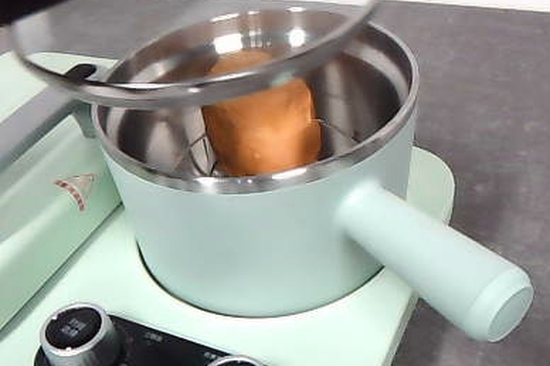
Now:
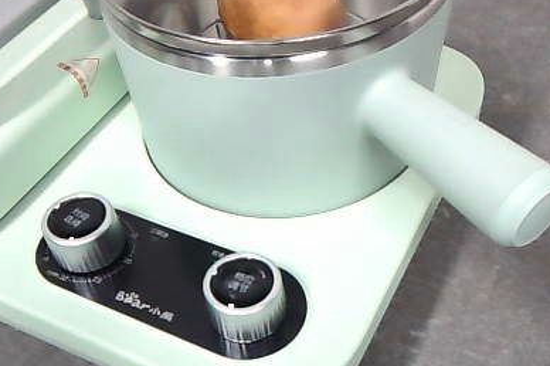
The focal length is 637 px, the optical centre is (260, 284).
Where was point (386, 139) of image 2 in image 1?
[363, 243]
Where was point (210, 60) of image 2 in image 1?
[197, 180]
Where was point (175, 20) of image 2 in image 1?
[163, 138]
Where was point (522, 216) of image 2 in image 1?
[492, 315]
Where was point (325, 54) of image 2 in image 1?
[303, 171]
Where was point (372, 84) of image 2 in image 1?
[348, 195]
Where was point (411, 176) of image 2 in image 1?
[390, 274]
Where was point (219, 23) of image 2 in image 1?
[205, 138]
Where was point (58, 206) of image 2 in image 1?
[56, 317]
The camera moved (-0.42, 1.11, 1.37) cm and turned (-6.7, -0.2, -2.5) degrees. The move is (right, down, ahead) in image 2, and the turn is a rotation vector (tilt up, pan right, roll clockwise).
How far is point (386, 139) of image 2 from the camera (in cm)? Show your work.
Same point in image 1: (363, 243)
Lens distortion: small
Without the rotation = (363, 243) rotated by (6.7, 0.2, 2.5) degrees = (370, 172)
Parallax in y = 172 - 139 = 33 px
Pixels from centre = 172 - 284 = -112 px
Depth = (focal length · move down - pixels from centre · move ahead) / parallax = (637 · 1.11 - (-112) · 1.37) / 33 = (707.07 - (-153.44)) / 33 = 860.51 / 33 = 26.1 cm
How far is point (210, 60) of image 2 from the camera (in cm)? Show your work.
Same point in image 1: (197, 180)
Lens distortion: small
Without the rotation = (197, 180) rotated by (6.7, 0.2, 2.5) degrees = (204, 99)
Parallax in y = 99 - 60 = 39 px
Pixels from centre = 99 - 284 = -185 px
Depth = (focal length · move down - pixels from centre · move ahead) / parallax = (637 · 1.11 - (-185) · 1.37) / 39 = (707.07 - (-253.45)) / 39 = 960.52 / 39 = 24.6 cm
